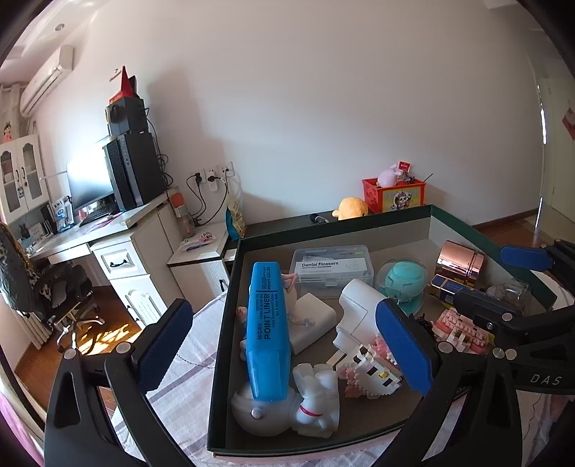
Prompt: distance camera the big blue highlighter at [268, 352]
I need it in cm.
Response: 11.1 centimetres.

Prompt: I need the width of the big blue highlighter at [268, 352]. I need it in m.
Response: 0.025 metres.

